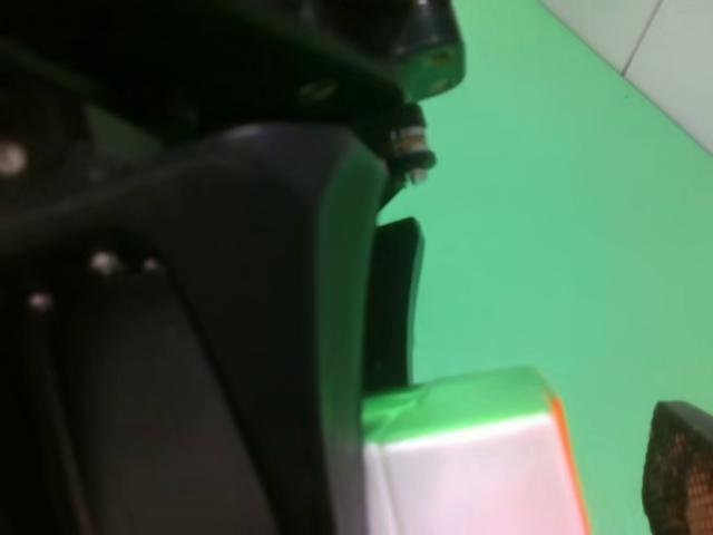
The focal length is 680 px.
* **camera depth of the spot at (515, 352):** 0.382 metres
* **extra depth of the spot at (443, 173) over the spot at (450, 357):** 0.078 metres
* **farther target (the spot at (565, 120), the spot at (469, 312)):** the spot at (565, 120)
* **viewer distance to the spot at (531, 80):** 0.520 metres
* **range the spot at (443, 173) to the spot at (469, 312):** 0.108 metres
